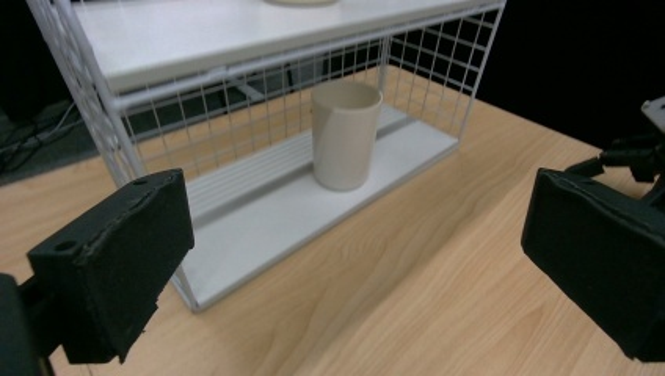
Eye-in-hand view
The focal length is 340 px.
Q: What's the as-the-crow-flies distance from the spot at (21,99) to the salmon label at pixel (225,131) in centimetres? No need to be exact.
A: Not in the image
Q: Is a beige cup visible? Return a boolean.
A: True
